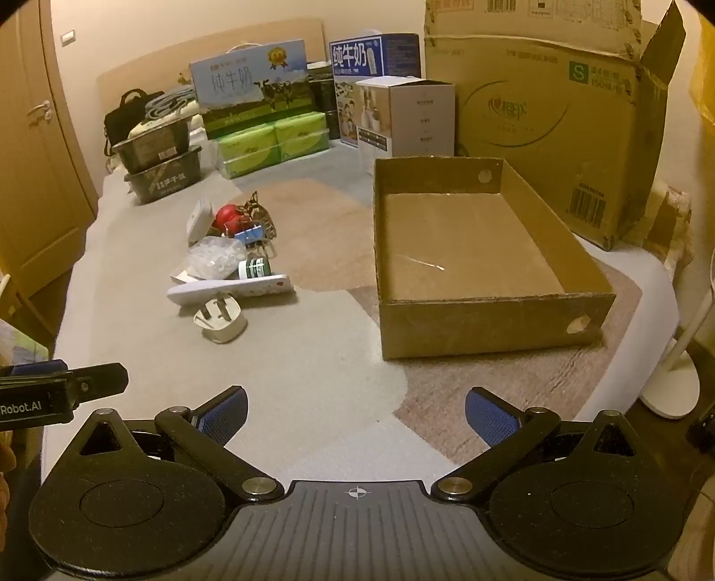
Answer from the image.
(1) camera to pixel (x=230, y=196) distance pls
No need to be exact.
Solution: 0.59 metres
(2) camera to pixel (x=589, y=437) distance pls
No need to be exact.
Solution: 0.06 metres
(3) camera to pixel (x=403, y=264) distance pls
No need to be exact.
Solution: 0.38 metres
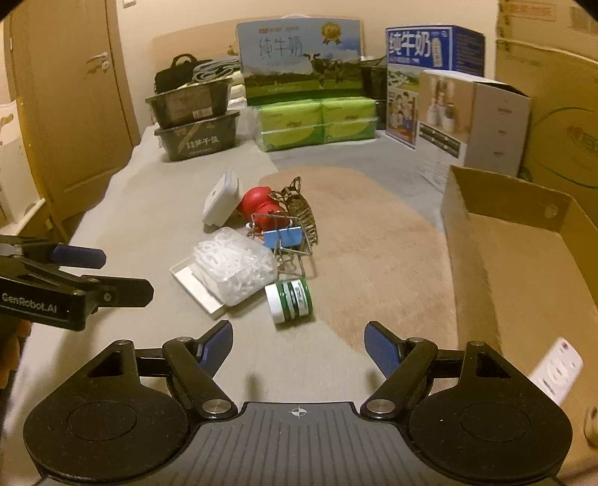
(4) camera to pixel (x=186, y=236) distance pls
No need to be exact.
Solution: 0.33 metres
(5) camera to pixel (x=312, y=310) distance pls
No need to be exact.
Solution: 0.23 metres
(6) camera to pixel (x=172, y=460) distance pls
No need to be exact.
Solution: 0.04 metres
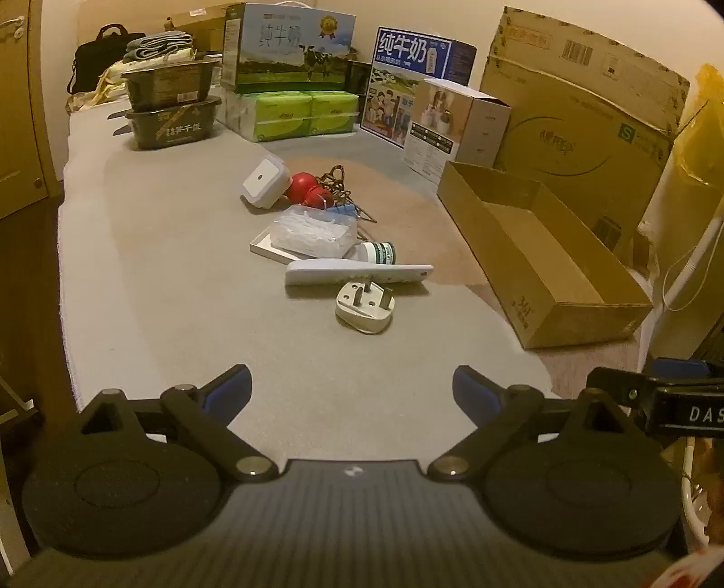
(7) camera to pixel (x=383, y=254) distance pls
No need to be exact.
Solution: 0.35 metres
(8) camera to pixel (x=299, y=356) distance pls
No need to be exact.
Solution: 0.27 metres
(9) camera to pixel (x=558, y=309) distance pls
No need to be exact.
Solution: 0.27 metres
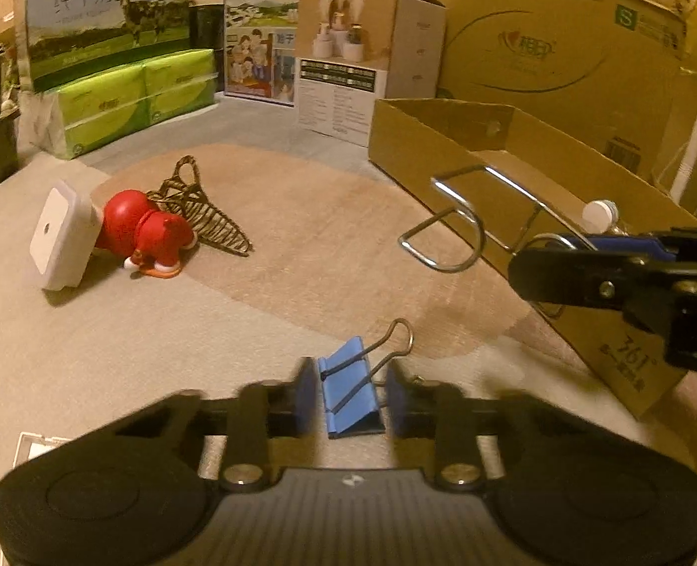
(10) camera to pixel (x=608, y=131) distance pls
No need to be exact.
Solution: 0.35 metres
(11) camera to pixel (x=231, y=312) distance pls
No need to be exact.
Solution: 0.19 metres
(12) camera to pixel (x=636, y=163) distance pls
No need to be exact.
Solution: 0.35 metres
